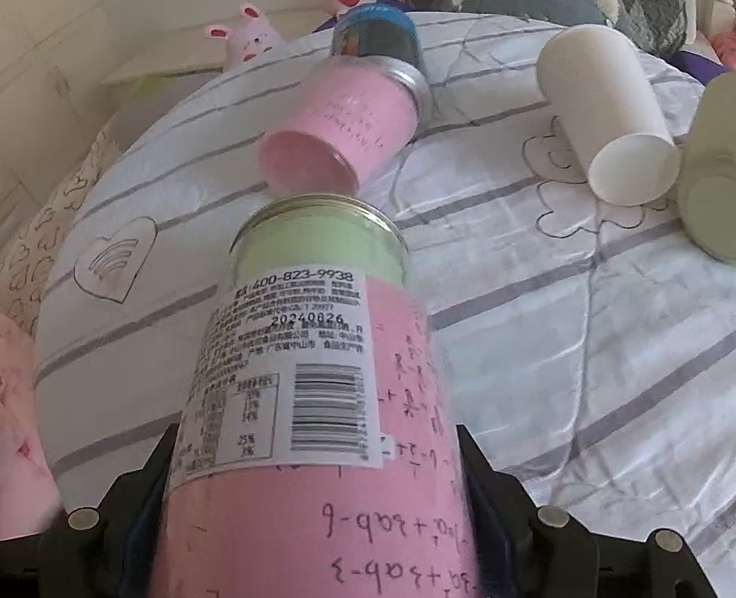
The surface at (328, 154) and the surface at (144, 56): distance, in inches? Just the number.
64.7
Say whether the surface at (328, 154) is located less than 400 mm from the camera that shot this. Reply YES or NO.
YES
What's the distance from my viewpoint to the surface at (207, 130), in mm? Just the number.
302
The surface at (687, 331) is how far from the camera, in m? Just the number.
0.153
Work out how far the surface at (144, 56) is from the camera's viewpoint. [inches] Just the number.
52.1
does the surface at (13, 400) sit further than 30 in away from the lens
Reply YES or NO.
NO
